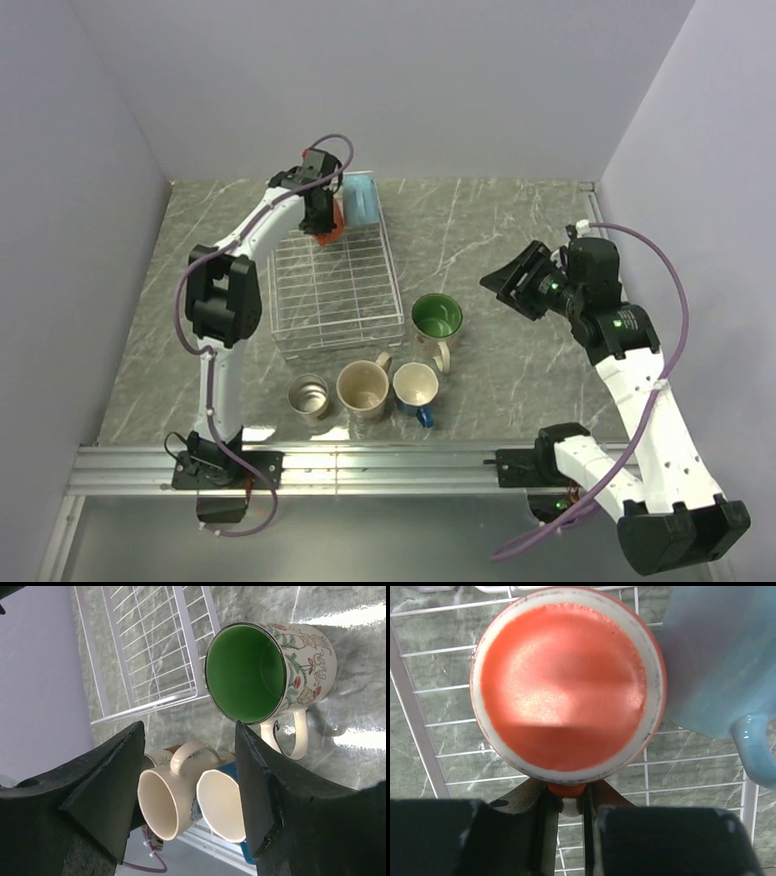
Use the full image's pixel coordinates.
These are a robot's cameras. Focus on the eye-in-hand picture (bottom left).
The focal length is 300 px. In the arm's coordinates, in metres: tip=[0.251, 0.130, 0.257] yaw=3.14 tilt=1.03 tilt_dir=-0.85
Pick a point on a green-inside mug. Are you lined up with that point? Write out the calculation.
Green-inside mug: pixel (254, 674)
Spot straight below the gripper: (371, 681)
Offset right in the image ≈ -0.130 m
Offset up in the image ≈ -0.002 m
Image right, in the arm's axes = (cos(yaw), sin(yaw)) = (cos(3.14), sin(3.14)) = (-1.000, 0.002)
Image up, in the arm's axes = (-sin(yaw), cos(yaw)) = (-0.002, -1.000)
Move = offset right * image right + offset up * image up = -0.130 * (-1.000, 0.002) + (-0.002) * (-0.002, -1.000) = (0.130, 0.002) m
Goal = tip + move = (0.251, 0.130) + (0.130, 0.002) = (0.381, 0.132) m
Distance to move = sqrt(0.130^2 + 0.002^2) = 0.130 m
Lined up (within 0.02 m)? 0.130 >= 0.02, so no
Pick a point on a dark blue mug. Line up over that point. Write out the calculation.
Dark blue mug: pixel (223, 804)
Spot straight below the gripper: (371, 681)
Offset right in the image ≈ -0.114 m
Offset up in the image ≈ -0.148 m
Image right, in the arm's axes = (cos(yaw), sin(yaw)) = (cos(3.14), sin(3.14)) = (-1.000, 0.002)
Image up, in the arm's axes = (-sin(yaw), cos(yaw)) = (-0.002, -1.000)
Move = offset right * image right + offset up * image up = -0.114 * (-1.000, 0.002) + (-0.148) * (-0.002, -1.000) = (0.114, 0.148) m
Goal = tip + move = (0.251, 0.130) + (0.114, 0.148) = (0.365, 0.278) m
Distance to move = sqrt(0.114^2 + 0.148^2) = 0.187 m
Lined up before moving (within 0.02 m)? 0.187 >= 0.02, so no
